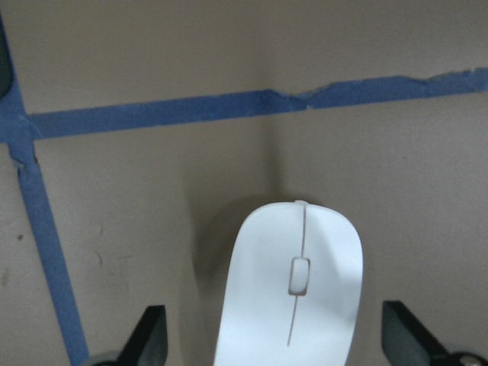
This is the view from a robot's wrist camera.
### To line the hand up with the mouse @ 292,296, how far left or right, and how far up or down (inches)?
0.3 inches to the right and 0.4 inches up.

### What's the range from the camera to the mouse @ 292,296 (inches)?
Approximately 5.9 inches.

